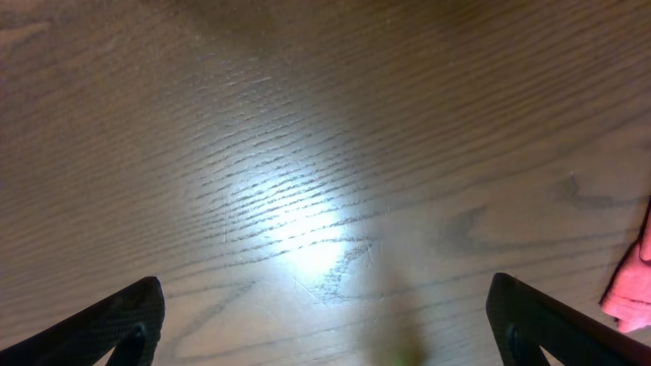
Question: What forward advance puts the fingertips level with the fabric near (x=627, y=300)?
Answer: 11.2 cm

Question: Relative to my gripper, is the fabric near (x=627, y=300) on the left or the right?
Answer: Right

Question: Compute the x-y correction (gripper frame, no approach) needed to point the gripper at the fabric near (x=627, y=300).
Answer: Right 22.3 cm / down 10.8 cm

